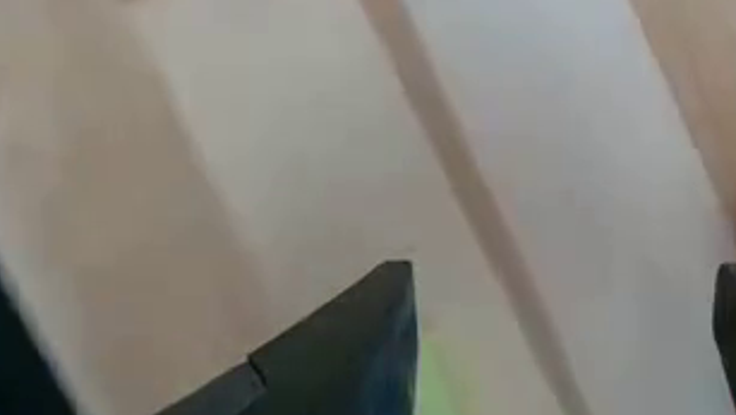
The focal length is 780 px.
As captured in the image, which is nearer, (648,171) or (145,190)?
(648,171)

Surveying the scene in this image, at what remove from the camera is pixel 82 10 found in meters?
0.158

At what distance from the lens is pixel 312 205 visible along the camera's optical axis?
15.3 centimetres

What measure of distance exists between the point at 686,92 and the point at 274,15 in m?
0.076

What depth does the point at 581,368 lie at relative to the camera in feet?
0.471

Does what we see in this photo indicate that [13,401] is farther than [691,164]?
Yes

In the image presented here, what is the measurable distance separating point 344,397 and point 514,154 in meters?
0.073

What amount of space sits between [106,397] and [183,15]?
0.084 meters

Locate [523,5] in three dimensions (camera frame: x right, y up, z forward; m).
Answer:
(0.027, 0.035, 0.130)

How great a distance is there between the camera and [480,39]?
134 mm

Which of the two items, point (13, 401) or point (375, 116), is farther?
point (13, 401)

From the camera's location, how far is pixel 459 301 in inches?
5.83

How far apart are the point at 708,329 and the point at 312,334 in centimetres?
8.4

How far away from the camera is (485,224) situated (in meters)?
0.143

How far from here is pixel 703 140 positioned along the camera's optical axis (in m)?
0.126

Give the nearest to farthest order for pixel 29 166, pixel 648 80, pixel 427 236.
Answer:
pixel 648 80 → pixel 427 236 → pixel 29 166

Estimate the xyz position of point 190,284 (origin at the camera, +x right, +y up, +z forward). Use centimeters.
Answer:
(-3.5, -1.5, 16.6)

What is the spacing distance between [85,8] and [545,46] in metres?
0.089

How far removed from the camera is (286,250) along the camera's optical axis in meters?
0.157

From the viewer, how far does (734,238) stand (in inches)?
5.05

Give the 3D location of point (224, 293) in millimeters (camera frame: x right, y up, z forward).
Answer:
(-28, -17, 164)

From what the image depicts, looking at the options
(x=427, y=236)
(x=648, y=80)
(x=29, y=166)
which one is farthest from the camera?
(x=29, y=166)
